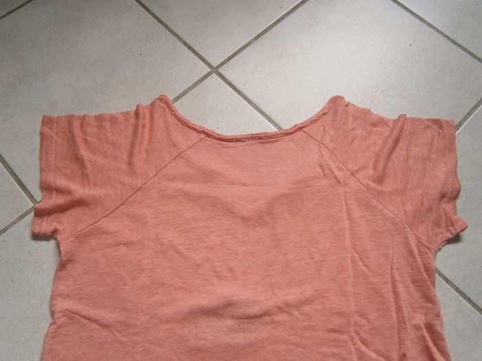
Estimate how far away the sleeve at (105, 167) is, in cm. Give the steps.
Edges: (32, 227), (174, 108)
Real size ≈ 26.0 cm
Size in the image = √((174 - 32)² + (227 - 108)²) = 185 px
Focal length ≈ 360 px
Distance = focal length × real size / size in the image = 360 × 26.0 / 185 = 50.6 cm
